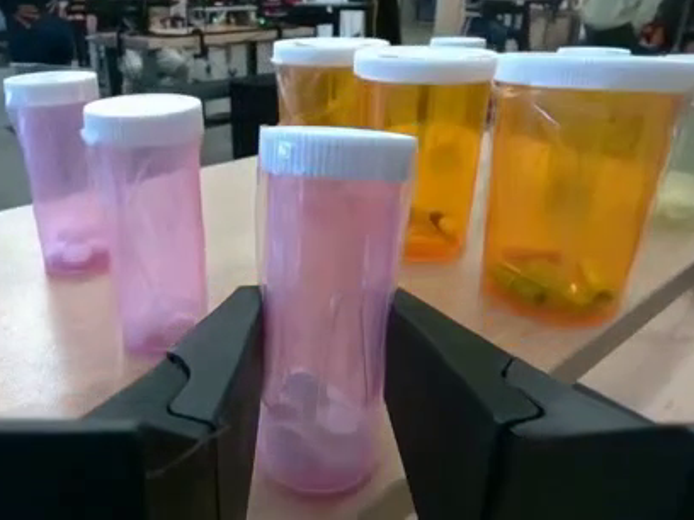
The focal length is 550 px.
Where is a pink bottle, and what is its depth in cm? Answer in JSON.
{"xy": [324, 316], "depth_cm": 9.2}
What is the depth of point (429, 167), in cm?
17.6
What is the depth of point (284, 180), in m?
0.086
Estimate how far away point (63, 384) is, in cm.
12.9
